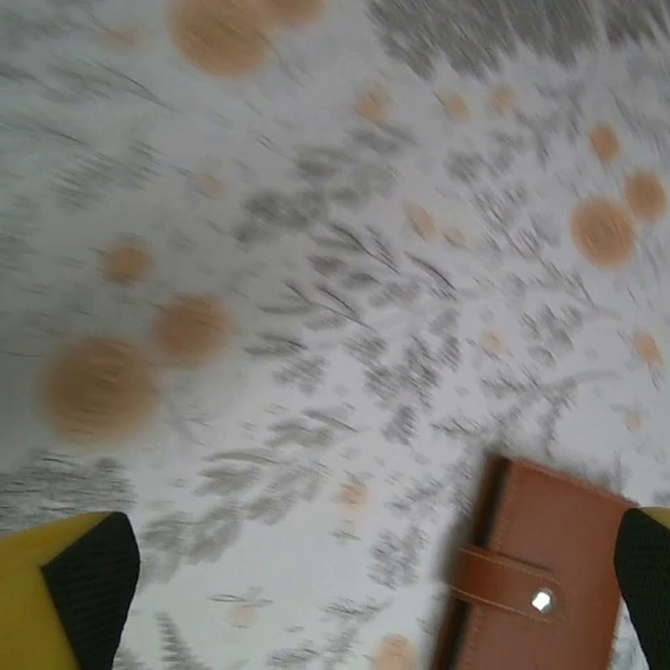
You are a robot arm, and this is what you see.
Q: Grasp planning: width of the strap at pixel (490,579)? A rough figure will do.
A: 20 millimeters
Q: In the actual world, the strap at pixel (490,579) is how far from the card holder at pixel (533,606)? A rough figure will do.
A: 21 millimeters
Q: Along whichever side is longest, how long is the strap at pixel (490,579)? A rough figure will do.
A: 46 millimeters
